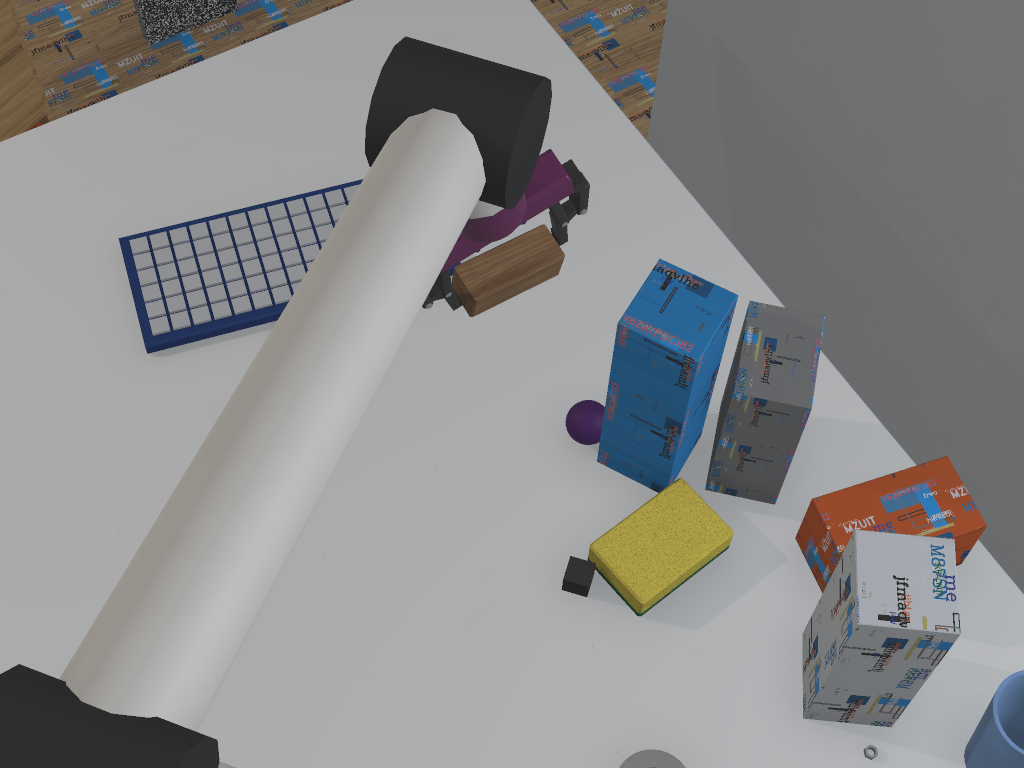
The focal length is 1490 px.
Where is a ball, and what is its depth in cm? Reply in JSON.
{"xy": [585, 422], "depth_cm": 128.9}
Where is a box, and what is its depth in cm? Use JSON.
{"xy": [891, 510], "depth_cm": 120.7}
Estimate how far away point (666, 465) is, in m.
1.251
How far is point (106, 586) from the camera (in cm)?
123.9
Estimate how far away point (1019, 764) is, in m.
1.088
